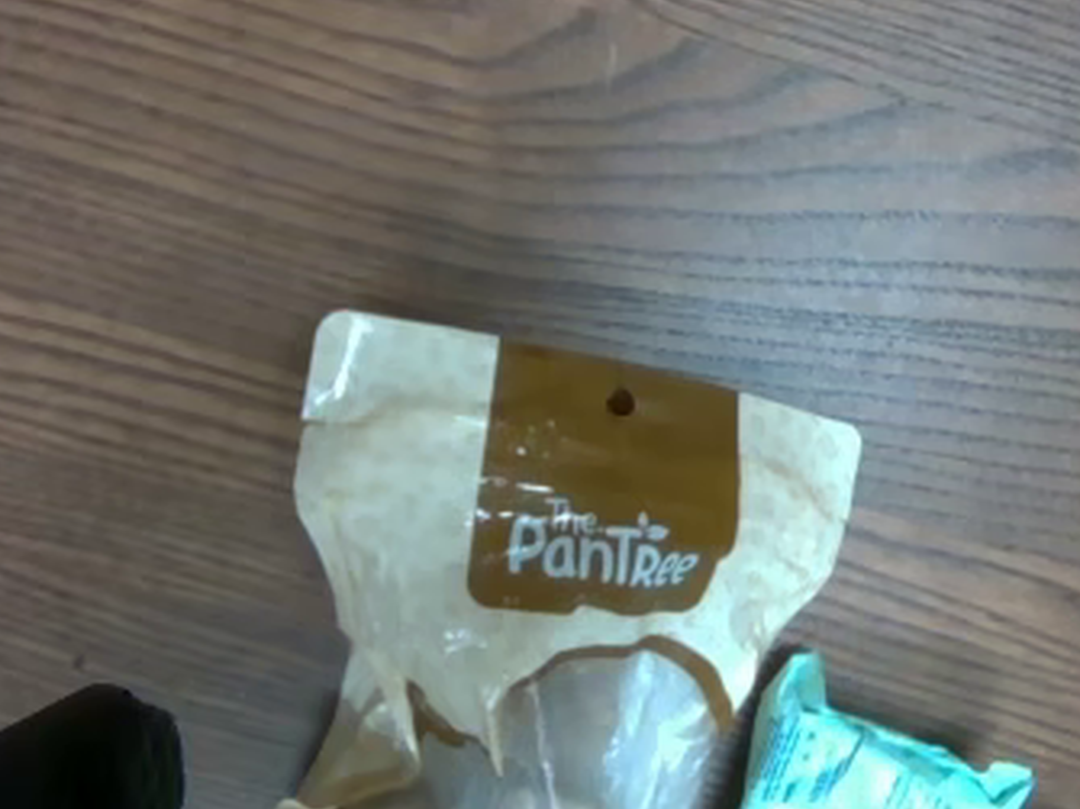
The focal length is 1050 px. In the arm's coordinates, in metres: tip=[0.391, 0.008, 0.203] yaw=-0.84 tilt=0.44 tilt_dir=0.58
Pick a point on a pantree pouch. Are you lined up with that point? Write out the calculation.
Pantree pouch: at (575, 510)
Going straight down, the gripper lands at: (607, 507)
Error right in the image ≈ -0.008 m
Error up in the image ≈ -0.001 m
Image right, in the arm's axes = (cos(yaw), sin(yaw)) = (cos(-0.84), sin(-0.84)) = (0.667, -0.745)
Image up, in the arm's axes = (-sin(yaw), cos(yaw)) = (0.745, 0.667)
Move = error right × image right + error up × image up = -0.008 × (0.667, -0.745) + (-0.001) × (0.745, 0.667) = (-0.006, 0.005) m
Goal = tip + move = (0.391, 0.008) + (-0.006, 0.005) = (0.385, 0.013) m
Length of the move = √((-0.006)² + 0.005²) = 0.008 m
Lined up (within 0.02 m)? 0.008 < 0.02, so yes
